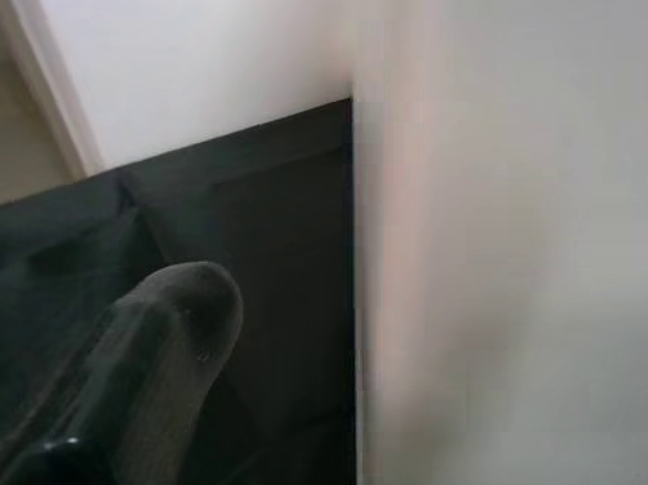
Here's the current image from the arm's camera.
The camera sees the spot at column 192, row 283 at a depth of 8 cm.
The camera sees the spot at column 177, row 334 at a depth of 7 cm.
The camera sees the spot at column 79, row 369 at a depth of 6 cm.
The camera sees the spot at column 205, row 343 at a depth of 9 cm.
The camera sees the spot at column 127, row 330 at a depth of 7 cm.
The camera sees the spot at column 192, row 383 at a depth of 9 cm.
